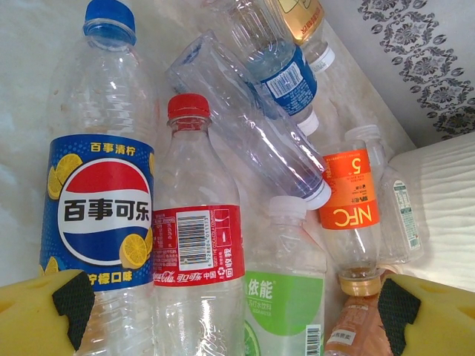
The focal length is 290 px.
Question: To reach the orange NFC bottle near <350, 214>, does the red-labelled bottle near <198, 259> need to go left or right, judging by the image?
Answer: right

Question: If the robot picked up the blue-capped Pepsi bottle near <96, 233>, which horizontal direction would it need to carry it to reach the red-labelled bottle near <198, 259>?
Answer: right

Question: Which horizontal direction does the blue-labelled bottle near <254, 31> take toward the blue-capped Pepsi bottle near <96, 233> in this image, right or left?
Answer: left

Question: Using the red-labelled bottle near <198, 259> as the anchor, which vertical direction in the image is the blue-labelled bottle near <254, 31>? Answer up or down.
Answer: up

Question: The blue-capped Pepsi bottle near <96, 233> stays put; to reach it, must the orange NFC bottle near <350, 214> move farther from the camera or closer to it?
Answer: closer

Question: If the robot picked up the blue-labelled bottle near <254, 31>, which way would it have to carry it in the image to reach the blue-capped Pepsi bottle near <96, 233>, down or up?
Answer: down

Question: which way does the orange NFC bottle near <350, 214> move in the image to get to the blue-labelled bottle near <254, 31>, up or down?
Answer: up

